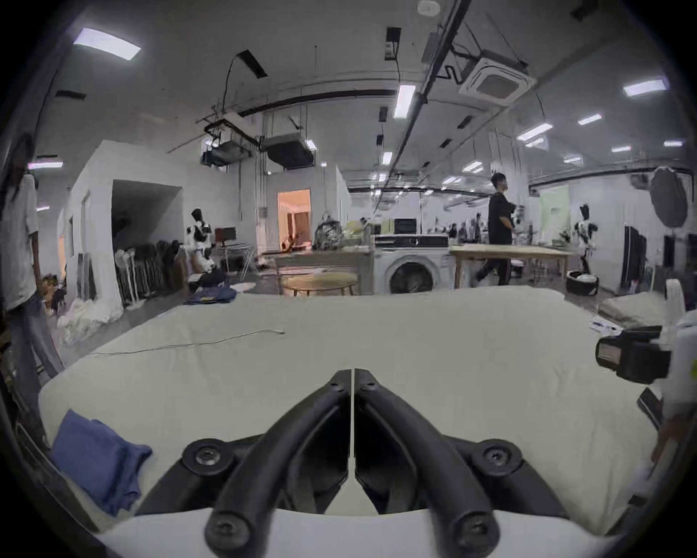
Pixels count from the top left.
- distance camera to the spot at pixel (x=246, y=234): 573.0 centimetres
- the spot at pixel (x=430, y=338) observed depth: 56.6 centimetres
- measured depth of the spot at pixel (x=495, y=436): 21.9 centimetres
